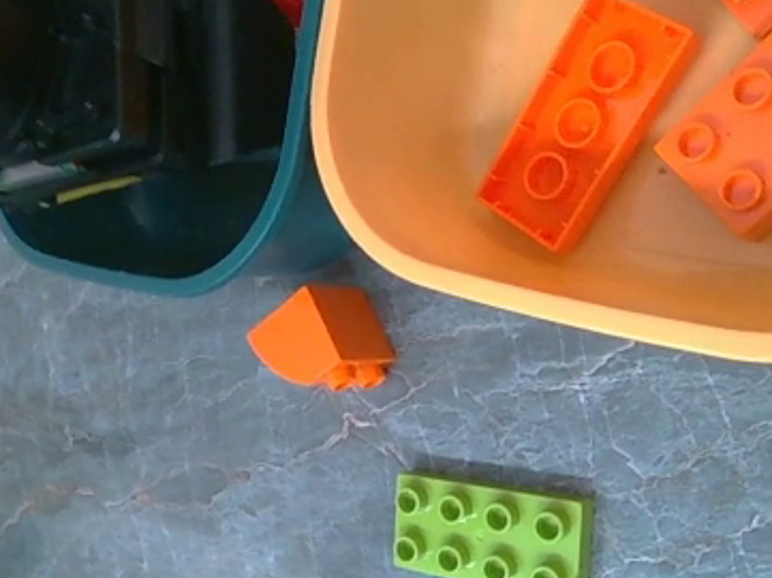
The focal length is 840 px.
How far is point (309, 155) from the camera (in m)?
0.229
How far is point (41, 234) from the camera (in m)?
0.314
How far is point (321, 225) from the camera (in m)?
0.258
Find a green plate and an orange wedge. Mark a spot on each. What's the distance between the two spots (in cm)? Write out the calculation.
Green plate: pixel (495, 536), depth ≈ 25.5 cm
Orange wedge: pixel (321, 337), depth ≈ 26.6 cm
Difference across the image ≈ 8.1 cm
Depth difference = 26.6 - 25.5 = 1.1 cm
Distance = sqrt(difference across the image^2 + depth difference^2) = sqrt(8.1^2 + 1.1^2) = 8.2 cm
